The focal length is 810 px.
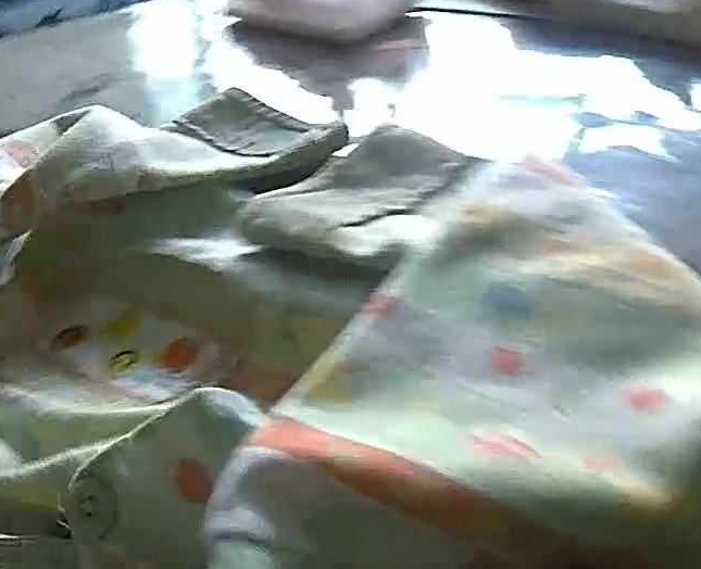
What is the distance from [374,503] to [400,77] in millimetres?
306

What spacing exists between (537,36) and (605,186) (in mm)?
160

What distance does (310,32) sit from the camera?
17.14 inches

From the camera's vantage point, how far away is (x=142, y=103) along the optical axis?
1.407ft

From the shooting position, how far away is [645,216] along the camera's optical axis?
0.891 feet

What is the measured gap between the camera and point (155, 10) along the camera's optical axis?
57.9 centimetres

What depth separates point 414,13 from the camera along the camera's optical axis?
1.534ft

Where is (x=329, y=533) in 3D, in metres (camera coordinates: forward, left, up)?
(0.124, 0.003, -0.039)

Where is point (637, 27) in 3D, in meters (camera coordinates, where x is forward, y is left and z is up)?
(0.391, -0.147, 0.138)

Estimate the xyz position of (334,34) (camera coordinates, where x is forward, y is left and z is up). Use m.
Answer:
(0.426, 0.010, 0.136)

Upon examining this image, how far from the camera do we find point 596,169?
0.984 feet

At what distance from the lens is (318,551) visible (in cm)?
12.4

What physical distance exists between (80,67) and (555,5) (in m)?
0.30

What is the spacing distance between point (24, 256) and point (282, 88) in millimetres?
196

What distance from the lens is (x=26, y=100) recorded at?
48.0 cm

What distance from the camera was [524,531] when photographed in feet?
0.39
